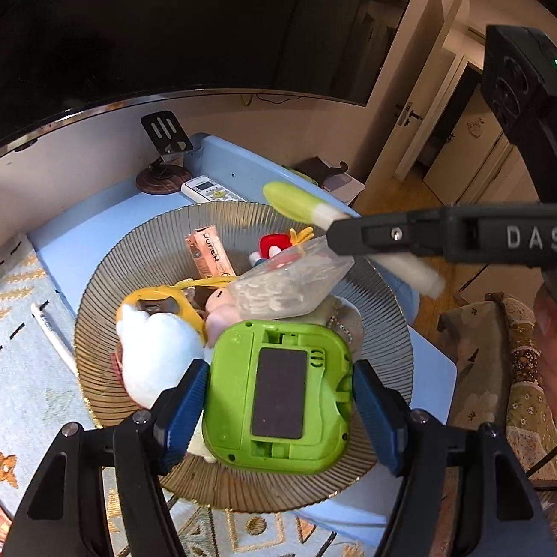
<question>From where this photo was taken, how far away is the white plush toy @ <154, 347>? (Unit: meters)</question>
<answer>It's 0.127 meters away.</answer>
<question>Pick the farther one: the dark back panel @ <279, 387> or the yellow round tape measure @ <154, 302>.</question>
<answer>It would be the yellow round tape measure.</answer>
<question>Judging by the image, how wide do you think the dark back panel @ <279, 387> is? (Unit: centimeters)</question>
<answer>About 2.0 centimeters.</answer>
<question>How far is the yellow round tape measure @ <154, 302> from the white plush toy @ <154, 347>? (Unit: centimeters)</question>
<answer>About 7.4 centimeters.</answer>
